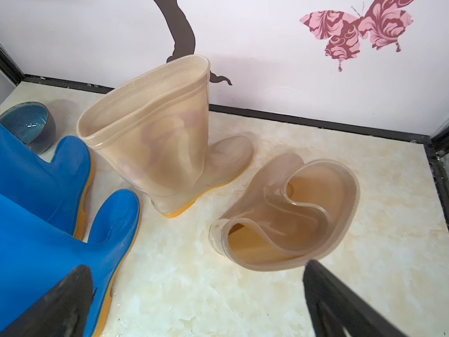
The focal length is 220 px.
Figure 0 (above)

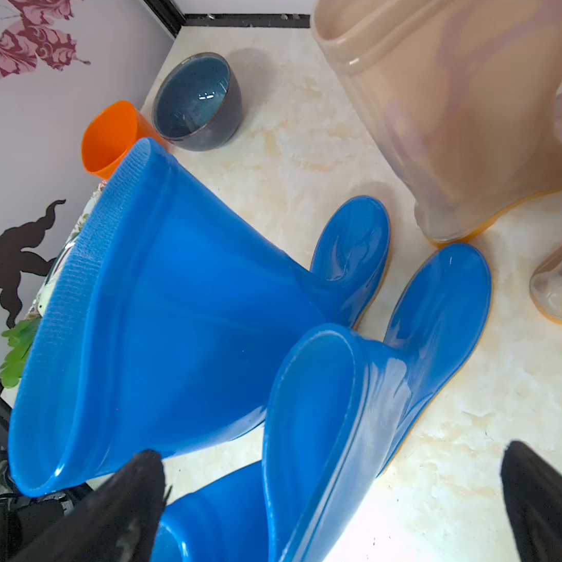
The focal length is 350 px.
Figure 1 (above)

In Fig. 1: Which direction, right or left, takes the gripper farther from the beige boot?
Left
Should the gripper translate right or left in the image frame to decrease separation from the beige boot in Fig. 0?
Left
